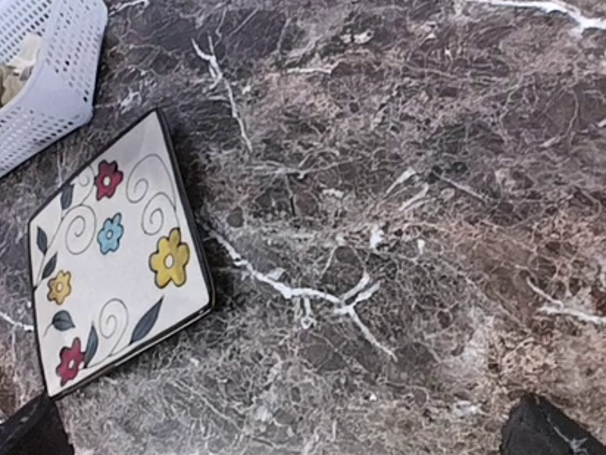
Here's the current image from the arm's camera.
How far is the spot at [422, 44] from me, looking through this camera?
It's roughly 34.7 cm from the lens.
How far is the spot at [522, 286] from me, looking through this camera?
It's roughly 26.6 cm from the lens.
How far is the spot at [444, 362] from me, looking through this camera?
It's roughly 27.5 cm from the lens.
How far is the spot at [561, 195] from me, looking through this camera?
It's roughly 26.9 cm from the lens.
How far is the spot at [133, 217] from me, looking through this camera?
It's roughly 42.2 cm from the lens.
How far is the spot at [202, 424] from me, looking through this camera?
It's roughly 33.6 cm from the lens.
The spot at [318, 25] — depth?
Looks like 40.1 cm.
